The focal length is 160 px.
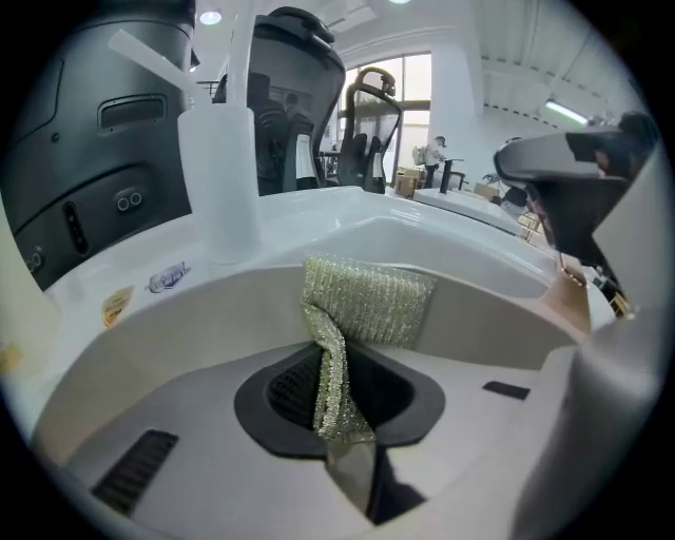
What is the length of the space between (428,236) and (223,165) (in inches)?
8.94

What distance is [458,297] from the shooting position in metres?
0.088

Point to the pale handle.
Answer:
[564, 306]

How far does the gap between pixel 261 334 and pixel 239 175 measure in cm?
11.5

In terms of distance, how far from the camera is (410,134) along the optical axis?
133.19 inches

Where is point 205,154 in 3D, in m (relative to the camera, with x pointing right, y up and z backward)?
(-0.084, 0.072, -0.072)

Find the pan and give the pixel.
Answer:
(169, 329)

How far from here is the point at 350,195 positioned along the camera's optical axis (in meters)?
0.277

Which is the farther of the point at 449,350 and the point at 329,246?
the point at 329,246

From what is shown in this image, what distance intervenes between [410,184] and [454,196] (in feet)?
11.405

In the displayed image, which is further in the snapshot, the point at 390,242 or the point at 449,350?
the point at 390,242

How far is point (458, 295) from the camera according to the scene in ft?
0.290

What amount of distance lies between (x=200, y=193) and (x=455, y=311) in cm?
18.9

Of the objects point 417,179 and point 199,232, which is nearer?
point 199,232

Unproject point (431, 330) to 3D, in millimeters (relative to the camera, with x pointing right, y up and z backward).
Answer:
(72, -49, -105)

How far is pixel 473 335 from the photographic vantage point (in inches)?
3.22

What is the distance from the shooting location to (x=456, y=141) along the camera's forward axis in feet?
8.562

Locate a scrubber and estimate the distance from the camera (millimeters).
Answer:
(369,301), 106 millimeters

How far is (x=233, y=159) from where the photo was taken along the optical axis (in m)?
0.085

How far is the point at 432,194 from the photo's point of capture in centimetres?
56.9
